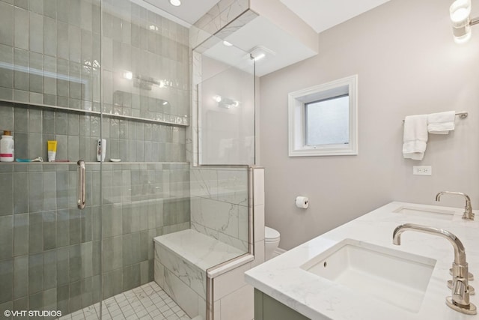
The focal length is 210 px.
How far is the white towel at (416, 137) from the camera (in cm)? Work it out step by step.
Edges: (416, 114), (414, 160)
Physical span ≈ 35.0 cm
Apparent span = sqrt((416 - 414)^2 + (160 - 114)^2) = 46 px
Distance = focal length * physical span / apparent span = 210 * 35.0 / 46 = 159.8 cm
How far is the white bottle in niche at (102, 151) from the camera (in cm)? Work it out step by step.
Edges: (102, 138), (100, 161)
Physical span ≈ 18.0 cm
Apparent span = sqrt((102 - 100)^2 + (161 - 138)^2) = 23 px
Distance = focal length * physical span / apparent span = 210 * 18.0 / 23 = 164.3 cm
